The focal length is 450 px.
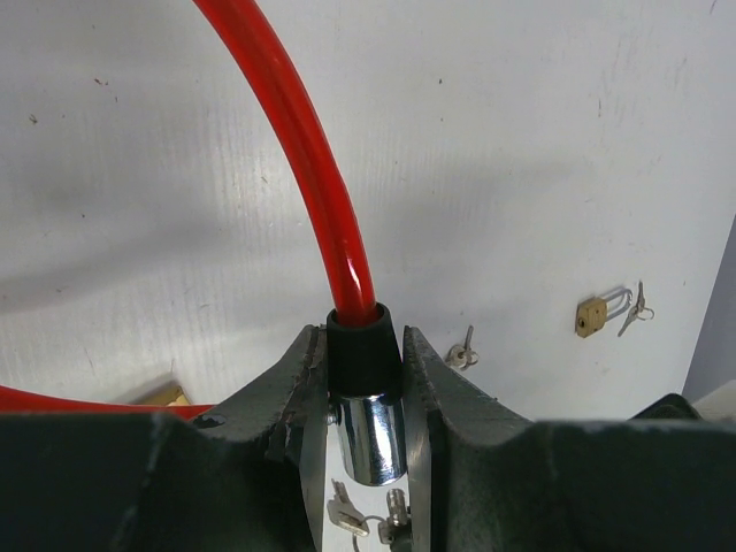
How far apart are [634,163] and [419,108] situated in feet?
0.754

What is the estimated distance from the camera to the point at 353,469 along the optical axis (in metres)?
0.147

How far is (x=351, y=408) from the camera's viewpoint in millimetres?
136

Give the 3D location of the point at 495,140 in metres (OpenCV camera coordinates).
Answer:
(0.081, -0.089, 0.286)

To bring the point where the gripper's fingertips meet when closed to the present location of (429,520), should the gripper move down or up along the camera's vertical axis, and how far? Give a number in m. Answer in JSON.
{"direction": "down", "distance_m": 0.021}

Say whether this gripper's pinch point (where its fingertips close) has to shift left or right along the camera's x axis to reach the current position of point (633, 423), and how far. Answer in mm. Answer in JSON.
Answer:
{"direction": "right", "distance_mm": 20}

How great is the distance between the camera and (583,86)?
0.314m

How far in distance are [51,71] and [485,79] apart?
0.716ft

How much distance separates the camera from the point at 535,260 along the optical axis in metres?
0.343

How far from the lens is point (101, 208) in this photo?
0.608ft

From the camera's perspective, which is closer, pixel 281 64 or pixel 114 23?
pixel 281 64

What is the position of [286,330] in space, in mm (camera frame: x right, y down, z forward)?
(-45, 28, 249)

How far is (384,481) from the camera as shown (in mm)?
147

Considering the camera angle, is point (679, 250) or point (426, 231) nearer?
point (426, 231)

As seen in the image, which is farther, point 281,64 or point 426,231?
point 426,231

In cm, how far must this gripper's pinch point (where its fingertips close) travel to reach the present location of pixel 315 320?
11.1

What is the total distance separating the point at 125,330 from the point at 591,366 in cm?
40.7

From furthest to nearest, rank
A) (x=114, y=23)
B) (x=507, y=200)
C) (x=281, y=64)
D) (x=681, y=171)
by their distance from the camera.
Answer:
(x=681, y=171) → (x=507, y=200) → (x=114, y=23) → (x=281, y=64)

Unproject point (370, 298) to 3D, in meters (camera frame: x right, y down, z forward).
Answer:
(0.001, 0.005, 0.130)

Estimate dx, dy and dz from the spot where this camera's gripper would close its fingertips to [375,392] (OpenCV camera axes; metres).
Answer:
(0.002, 0.015, -0.016)

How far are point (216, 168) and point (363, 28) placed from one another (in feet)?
0.329

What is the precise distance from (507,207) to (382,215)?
0.336ft

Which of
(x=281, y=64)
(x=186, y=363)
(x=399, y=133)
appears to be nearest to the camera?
(x=281, y=64)

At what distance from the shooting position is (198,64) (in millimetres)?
188

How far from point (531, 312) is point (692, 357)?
367 mm

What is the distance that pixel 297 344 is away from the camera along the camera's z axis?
0.404 feet

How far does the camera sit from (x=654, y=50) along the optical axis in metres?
0.343
